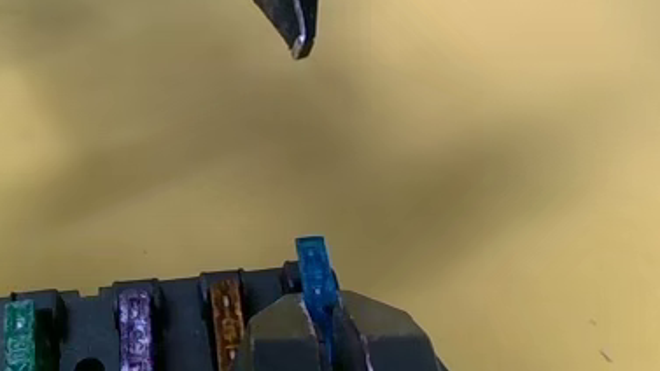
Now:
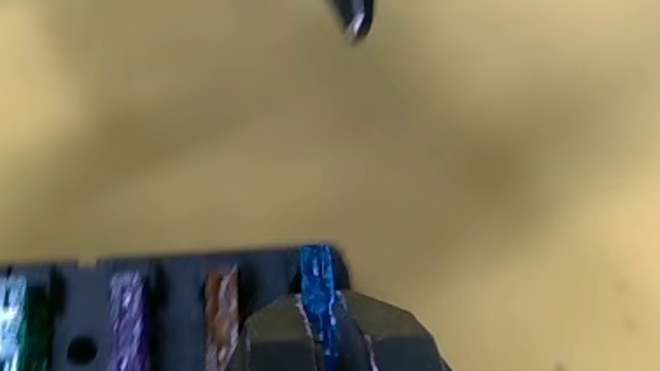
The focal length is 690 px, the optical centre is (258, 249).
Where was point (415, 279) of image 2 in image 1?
hidden
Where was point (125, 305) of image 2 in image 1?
moved
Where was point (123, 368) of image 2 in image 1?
moved
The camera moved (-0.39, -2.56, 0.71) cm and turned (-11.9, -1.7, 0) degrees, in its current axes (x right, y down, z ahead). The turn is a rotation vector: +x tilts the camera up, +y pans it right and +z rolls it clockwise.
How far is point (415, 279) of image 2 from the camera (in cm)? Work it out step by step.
In image 1: hidden, so can't triangulate
Estimated depth ≈ 14.7 cm
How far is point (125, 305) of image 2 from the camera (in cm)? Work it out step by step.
In image 1: it moved, so can't triangulate
Estimated depth ≈ 11.8 cm
